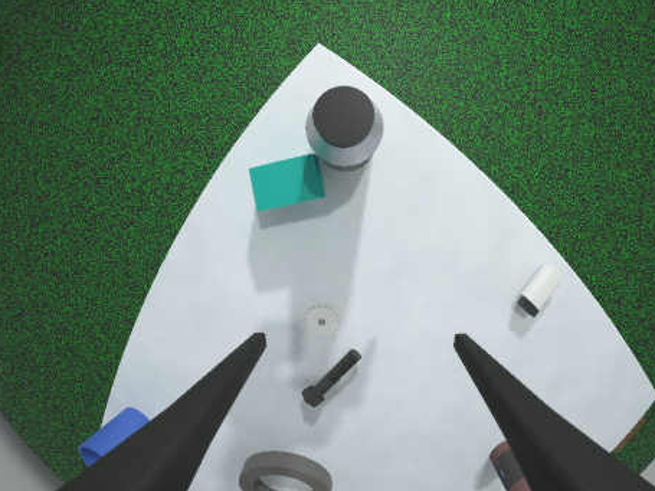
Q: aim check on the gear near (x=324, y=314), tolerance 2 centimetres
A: No
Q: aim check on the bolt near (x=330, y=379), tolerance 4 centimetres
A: No
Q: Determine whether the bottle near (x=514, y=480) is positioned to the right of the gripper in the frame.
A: Yes
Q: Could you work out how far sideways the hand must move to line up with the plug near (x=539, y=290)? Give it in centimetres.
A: 16.0 right
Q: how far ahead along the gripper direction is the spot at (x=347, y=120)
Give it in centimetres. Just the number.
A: 3.1
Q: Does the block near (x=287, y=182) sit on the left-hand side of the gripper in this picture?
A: Yes
